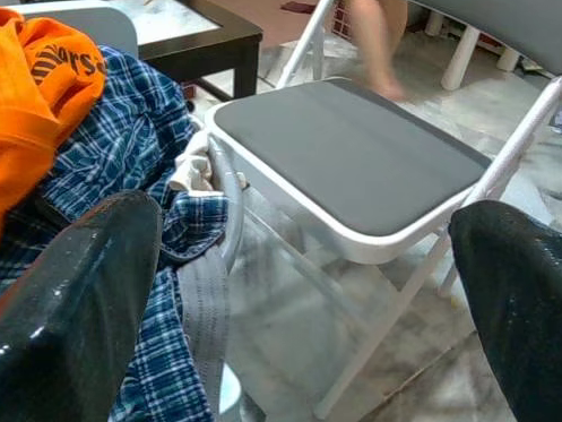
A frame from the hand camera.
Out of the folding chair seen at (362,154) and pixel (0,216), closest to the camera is pixel (0,216).
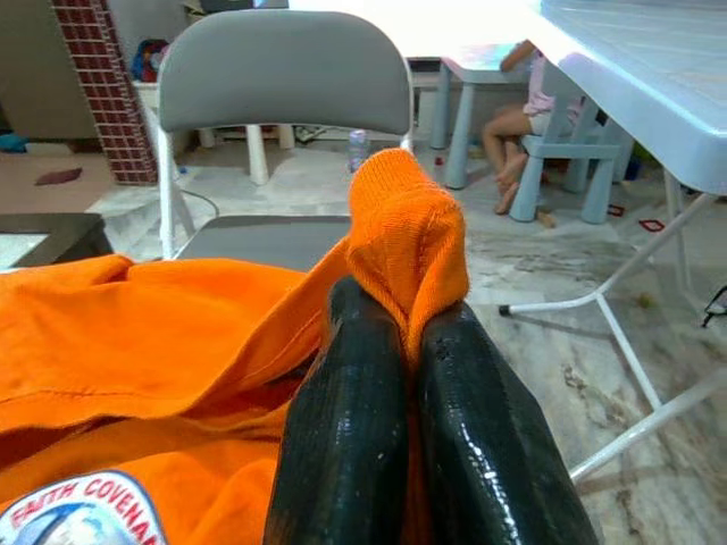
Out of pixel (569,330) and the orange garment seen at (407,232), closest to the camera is the orange garment seen at (407,232).
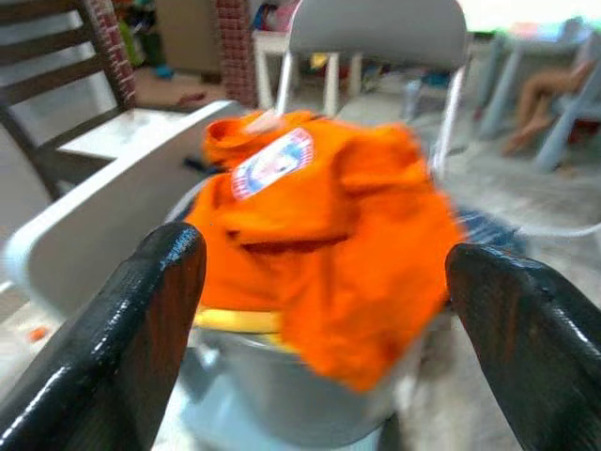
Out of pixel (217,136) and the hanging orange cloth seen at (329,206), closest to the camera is the hanging orange cloth seen at (329,206).
